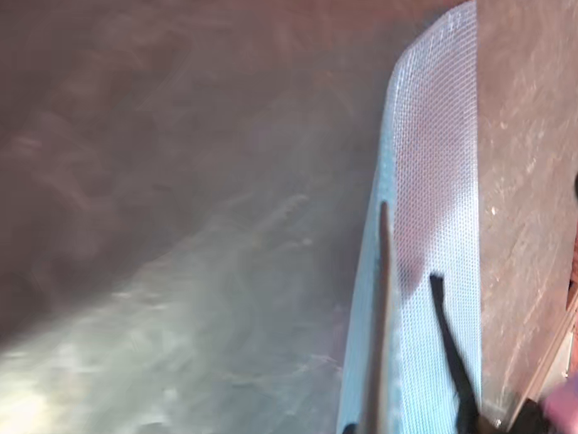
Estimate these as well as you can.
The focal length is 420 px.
Estimate the distance between the camera and pixel column 222, row 152. Use mm. Leave out the unit. -> 122
Between pixel column 20, row 163 and pixel column 252, row 91, how much farther out is the latter? Use mm. Leave out the unit. -> 30
From the camera, how far is pixel column 53, row 353? Use mm. Leave out the unit. -> 106
Is the camera more than 200mm away from pixel column 75, row 346? Yes or no? -> No
I want to know how far pixel column 222, row 152 is from pixel column 20, row 163. Use mm. Leave out the unit. -> 45
In this picture, how far from the camera is pixel column 54, row 92? Use mm. Leave out the unit. -> 95
Measure how far pixel column 54, row 92 and pixel column 252, row 91 are from each other. Use mm. Leave out the unit. -> 48
